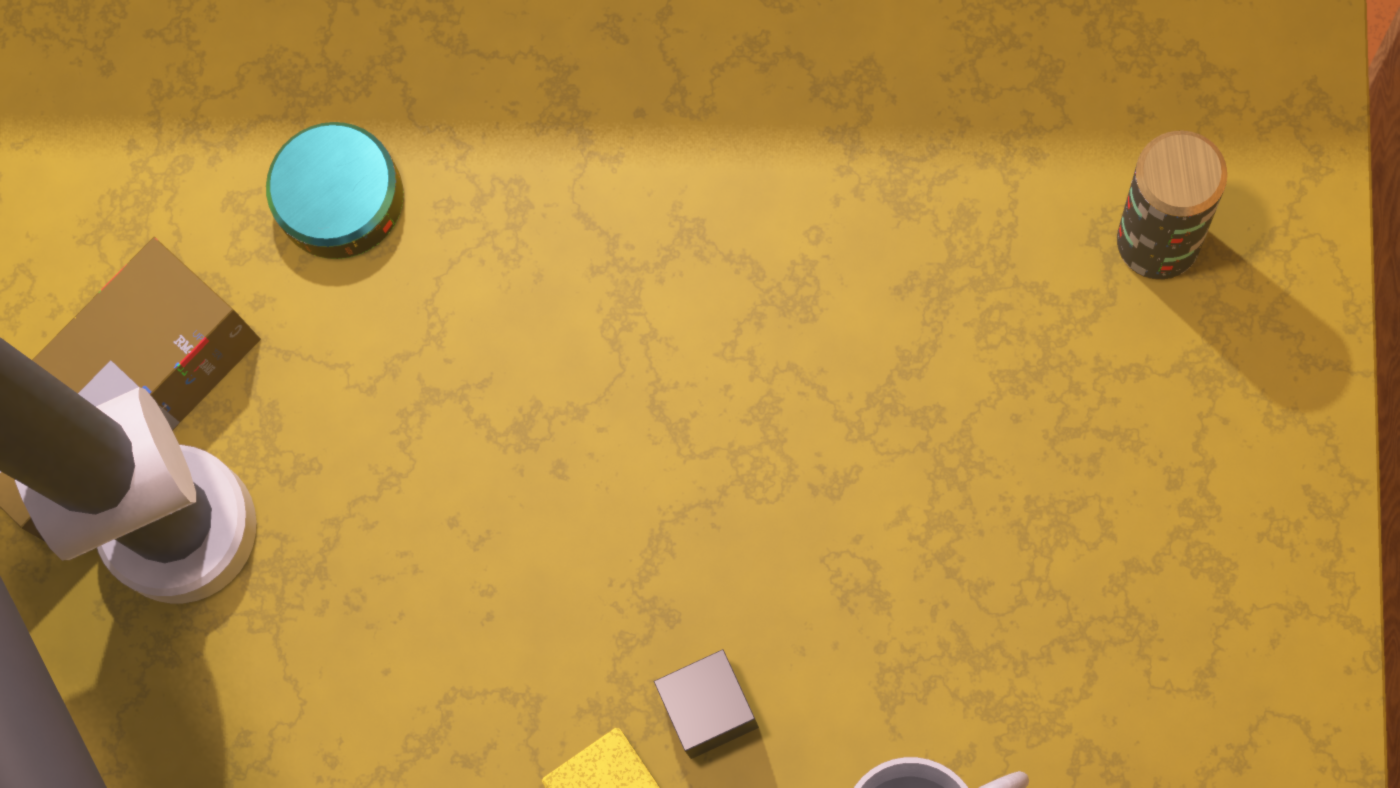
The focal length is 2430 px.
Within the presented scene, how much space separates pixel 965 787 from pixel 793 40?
51.4 centimetres

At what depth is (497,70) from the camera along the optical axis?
161.5cm

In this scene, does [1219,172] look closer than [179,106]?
Yes

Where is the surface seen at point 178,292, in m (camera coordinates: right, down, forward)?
(-0.326, -0.063, 1.519)

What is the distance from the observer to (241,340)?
1556 millimetres

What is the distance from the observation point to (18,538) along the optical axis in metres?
1.559

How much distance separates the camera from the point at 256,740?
59.62 inches

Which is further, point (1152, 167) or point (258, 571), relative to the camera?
point (258, 571)

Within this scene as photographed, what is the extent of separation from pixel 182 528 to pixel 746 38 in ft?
1.598

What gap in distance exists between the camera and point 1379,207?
198.7 centimetres

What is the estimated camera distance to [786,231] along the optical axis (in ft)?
5.157

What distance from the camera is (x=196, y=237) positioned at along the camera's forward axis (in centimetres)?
160.2

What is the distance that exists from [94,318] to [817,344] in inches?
17.90

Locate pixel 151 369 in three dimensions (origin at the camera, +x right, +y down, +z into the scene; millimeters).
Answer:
(-340, -15, 1507)

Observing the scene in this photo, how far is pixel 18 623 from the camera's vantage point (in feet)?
3.146

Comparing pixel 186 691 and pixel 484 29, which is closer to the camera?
pixel 186 691

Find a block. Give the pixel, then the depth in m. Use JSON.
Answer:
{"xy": [706, 704], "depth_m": 1.452}

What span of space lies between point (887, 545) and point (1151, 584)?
0.164 metres
